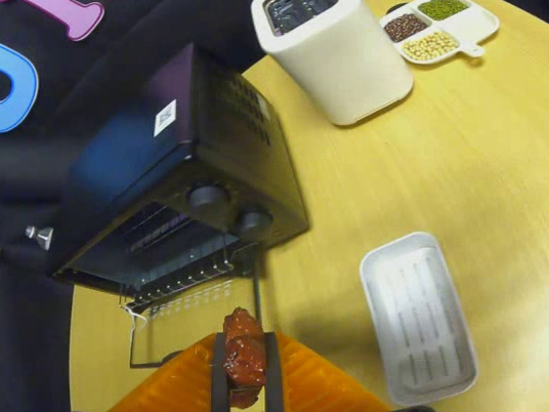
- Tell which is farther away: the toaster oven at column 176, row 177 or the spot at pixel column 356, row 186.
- the spot at pixel column 356, row 186
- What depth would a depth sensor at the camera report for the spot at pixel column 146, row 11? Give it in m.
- 0.553 m
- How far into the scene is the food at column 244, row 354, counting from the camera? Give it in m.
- 0.116 m
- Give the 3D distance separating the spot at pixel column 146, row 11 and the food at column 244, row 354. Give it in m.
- 0.731 m
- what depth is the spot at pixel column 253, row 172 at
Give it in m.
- 0.307 m
